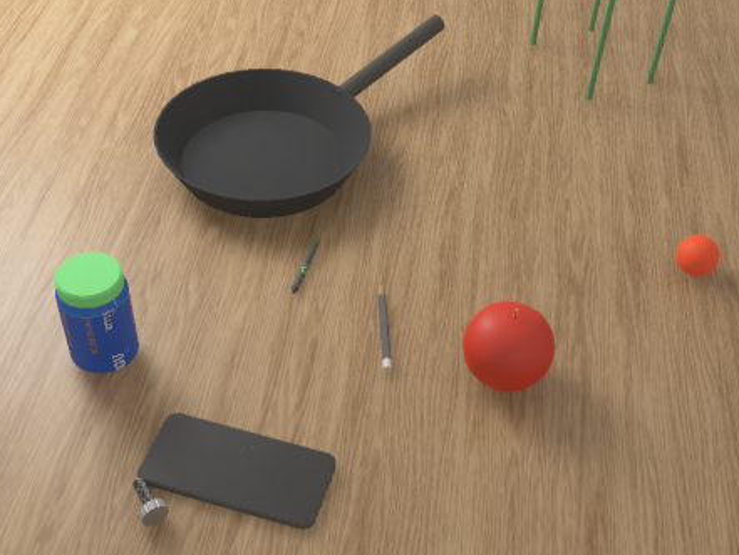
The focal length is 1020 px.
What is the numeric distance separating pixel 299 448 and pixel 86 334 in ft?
0.69

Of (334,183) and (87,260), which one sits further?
(334,183)

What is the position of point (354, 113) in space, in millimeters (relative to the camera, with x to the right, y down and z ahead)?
(-17, -188, 1175)

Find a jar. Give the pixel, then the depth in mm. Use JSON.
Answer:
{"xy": [96, 312], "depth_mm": 873}

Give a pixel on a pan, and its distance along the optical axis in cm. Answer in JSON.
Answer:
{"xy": [273, 133], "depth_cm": 119.5}

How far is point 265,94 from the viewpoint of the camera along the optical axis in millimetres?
1221

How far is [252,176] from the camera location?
1137mm

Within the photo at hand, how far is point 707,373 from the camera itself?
96.6cm

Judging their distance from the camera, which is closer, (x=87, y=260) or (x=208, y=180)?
(x=87, y=260)

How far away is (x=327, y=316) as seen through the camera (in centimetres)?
99.7

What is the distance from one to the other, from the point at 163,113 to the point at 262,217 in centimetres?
17.5

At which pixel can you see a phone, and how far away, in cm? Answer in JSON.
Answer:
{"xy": [238, 470], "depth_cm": 85.5}

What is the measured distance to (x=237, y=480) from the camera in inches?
33.37

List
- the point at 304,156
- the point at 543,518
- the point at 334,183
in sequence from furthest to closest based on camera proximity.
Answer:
the point at 304,156
the point at 334,183
the point at 543,518

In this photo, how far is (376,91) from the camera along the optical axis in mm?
1270

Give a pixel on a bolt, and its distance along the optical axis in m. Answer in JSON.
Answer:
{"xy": [149, 505], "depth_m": 0.809}

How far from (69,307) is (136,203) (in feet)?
0.83

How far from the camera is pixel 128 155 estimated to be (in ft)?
3.81

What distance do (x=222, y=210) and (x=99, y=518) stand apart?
0.39m

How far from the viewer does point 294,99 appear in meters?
1.22

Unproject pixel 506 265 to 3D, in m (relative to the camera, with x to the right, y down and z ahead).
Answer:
(0.142, -0.012, 1.058)
